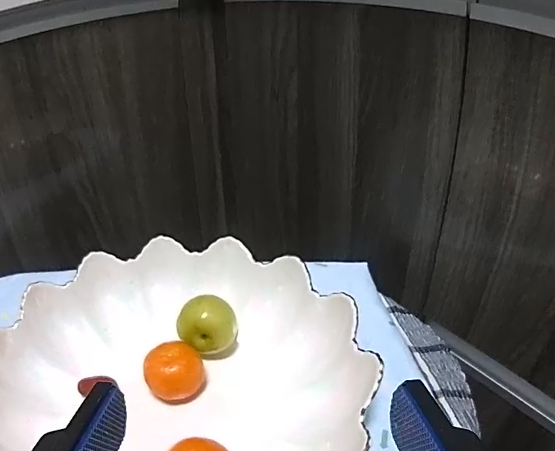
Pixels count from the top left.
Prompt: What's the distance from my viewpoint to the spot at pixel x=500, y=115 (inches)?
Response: Estimated at 12.2 inches.

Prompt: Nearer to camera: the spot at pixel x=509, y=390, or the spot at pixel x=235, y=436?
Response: Should be the spot at pixel x=235, y=436.

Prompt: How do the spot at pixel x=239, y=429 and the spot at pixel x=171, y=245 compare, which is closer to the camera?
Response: The spot at pixel x=239, y=429 sits closer.

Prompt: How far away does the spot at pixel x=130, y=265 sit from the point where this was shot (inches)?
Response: I'd estimate 14.5 inches.

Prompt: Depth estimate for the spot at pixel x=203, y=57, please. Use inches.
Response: I'd say 23.1 inches.

